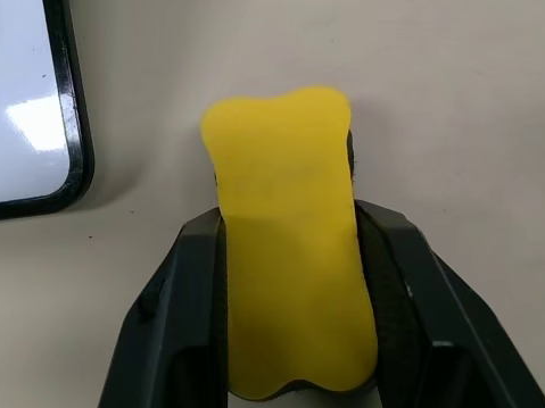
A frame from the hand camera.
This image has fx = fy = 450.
Query: closer to camera: the spot at (214, 89) or the eraser at (291, 239)?
Result: the eraser at (291, 239)
Query: Could you work out the distance between the eraser at (291, 239) and the spot at (478, 183) (cm)?
Result: 4.8 cm
Query: Distance from camera to the spot at (471, 144): does it exceed 20 cm? Yes or no?
Result: no
Query: How far does the camera sit from the spot at (303, 348) (cm)?
Result: 8.4 cm
Query: What's the depth to the spot at (264, 143) (cm)?
Result: 9.6 cm
